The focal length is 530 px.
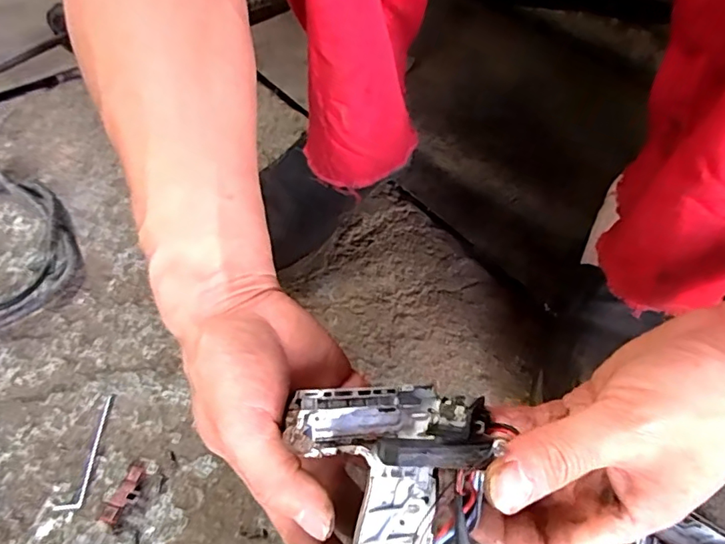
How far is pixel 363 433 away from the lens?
281 mm

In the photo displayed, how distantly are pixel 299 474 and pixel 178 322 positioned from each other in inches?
4.00

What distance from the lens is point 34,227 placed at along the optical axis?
1.812ft

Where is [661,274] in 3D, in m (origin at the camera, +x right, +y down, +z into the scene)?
(0.162, 0.001, 0.275)

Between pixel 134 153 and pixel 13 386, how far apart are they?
0.261 metres

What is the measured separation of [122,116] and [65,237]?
11.04 inches

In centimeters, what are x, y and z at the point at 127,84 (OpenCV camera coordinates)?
(-12.1, -9.7, 29.5)

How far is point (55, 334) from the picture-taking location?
470 mm

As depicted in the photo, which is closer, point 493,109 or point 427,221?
point 427,221

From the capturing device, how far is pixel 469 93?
66.7 centimetres

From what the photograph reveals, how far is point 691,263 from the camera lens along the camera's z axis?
26.4cm

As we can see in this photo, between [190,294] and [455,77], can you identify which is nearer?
[190,294]

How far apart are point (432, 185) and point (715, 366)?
0.411 metres

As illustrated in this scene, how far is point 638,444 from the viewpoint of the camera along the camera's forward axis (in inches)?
7.63

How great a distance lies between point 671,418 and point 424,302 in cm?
29.2

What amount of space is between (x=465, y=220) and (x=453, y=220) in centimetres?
1.3

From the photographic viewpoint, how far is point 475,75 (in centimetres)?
67.9

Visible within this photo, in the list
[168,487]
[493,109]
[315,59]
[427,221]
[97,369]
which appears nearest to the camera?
[315,59]

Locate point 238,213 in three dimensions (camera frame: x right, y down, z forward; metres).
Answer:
(-0.069, -0.032, 0.308)

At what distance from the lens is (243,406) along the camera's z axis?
247 millimetres

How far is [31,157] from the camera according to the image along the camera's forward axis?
24.73 inches

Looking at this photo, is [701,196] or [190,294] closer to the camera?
[701,196]

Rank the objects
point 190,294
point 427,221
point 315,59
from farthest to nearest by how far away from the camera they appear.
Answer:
1. point 427,221
2. point 315,59
3. point 190,294
